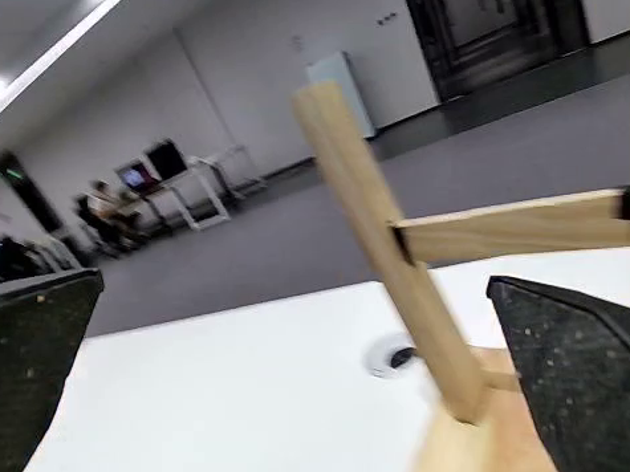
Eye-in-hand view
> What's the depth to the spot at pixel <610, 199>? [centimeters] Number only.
17.6
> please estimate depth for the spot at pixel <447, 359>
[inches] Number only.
9.6
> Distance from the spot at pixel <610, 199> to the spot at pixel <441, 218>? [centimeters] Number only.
7.4
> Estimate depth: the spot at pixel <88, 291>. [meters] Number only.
0.087
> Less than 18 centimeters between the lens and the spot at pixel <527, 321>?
Yes.
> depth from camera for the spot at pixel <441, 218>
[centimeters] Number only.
22.5
